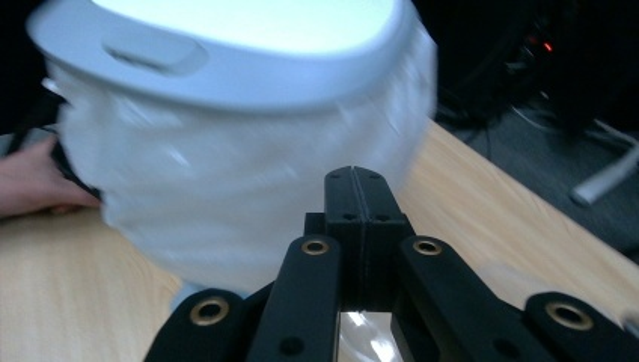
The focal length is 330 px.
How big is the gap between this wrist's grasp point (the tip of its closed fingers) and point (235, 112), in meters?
0.055

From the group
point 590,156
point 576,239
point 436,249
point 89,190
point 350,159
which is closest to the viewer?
point 436,249

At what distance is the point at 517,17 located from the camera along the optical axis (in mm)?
1199

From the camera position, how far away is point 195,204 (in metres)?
0.157

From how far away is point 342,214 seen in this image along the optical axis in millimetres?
81

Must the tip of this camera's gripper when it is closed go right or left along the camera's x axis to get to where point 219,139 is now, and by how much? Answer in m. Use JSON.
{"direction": "left", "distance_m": 0.050}

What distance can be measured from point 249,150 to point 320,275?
0.083 m

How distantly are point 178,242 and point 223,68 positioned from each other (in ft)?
0.334

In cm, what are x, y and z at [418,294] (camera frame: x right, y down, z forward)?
(1.9, 2.2, 6.3)

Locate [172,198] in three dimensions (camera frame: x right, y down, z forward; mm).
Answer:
(-71, 9, 158)

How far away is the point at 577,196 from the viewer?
4.271 ft

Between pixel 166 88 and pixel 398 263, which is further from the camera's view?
pixel 166 88

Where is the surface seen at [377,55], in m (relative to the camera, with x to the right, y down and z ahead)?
(0.028, -0.059, 0.153)

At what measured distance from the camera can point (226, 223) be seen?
0.540ft

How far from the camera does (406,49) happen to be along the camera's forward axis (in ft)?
0.561

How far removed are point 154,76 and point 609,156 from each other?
6.680ft

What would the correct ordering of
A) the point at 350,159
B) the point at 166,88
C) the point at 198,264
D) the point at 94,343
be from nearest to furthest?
the point at 166,88, the point at 350,159, the point at 198,264, the point at 94,343

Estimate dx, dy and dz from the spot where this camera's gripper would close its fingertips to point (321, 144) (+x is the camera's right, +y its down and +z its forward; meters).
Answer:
(-0.008, -0.022, 0.026)

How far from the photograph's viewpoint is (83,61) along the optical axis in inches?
5.25

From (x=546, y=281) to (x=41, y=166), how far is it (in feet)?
1.759

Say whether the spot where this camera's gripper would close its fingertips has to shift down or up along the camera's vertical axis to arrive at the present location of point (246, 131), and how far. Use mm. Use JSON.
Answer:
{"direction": "up", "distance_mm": 26}

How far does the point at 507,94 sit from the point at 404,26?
1.772 metres

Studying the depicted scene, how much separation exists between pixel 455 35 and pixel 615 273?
122.5 centimetres

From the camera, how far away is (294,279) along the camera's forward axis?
0.203 feet

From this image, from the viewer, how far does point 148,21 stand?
0.489 feet

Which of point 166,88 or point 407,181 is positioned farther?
point 407,181

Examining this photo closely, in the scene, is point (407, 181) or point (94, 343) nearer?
point (94, 343)
